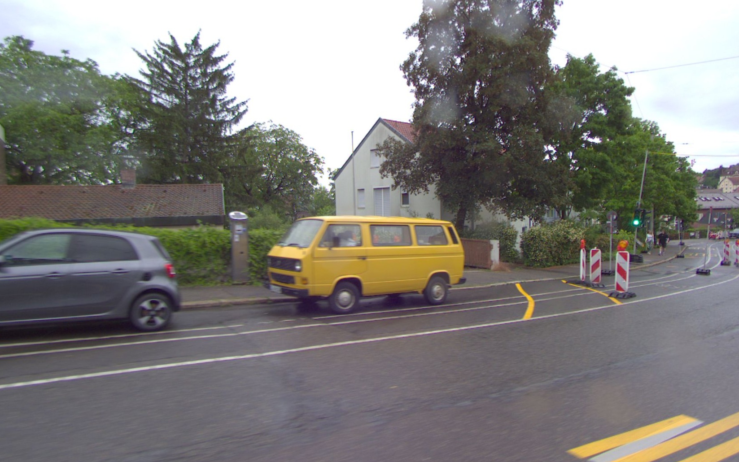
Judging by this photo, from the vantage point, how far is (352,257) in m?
8.75

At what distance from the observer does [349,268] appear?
8714 mm

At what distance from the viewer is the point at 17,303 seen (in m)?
5.83

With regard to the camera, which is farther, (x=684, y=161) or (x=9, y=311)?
(x=684, y=161)

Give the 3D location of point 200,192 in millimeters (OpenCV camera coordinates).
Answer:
(-8922, -1975, 23022)

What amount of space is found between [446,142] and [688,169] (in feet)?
105

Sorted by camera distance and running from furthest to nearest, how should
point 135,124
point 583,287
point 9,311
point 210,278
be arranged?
point 135,124, point 583,287, point 210,278, point 9,311

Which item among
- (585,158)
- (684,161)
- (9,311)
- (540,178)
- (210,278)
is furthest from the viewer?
(684,161)

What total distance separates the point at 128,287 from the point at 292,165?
154 ft

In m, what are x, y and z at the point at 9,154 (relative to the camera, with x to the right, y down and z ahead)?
(-22.20, -4.51, 26.40)

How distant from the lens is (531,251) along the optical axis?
20.4 metres

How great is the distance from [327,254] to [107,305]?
12.3ft

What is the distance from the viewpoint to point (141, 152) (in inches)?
1433

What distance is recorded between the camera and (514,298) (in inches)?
417

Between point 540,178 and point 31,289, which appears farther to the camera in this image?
point 540,178

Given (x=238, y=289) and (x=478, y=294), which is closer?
(x=238, y=289)

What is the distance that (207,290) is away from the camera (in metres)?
9.58

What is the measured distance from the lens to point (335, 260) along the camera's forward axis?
8.53 metres

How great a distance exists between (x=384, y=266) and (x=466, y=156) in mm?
12842

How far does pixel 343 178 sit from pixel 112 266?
28.6 metres

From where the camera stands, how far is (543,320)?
26.2 ft

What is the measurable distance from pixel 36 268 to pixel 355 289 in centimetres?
517

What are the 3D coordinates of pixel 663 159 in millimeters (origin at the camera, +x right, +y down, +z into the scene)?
(27577, -6489, 42699)
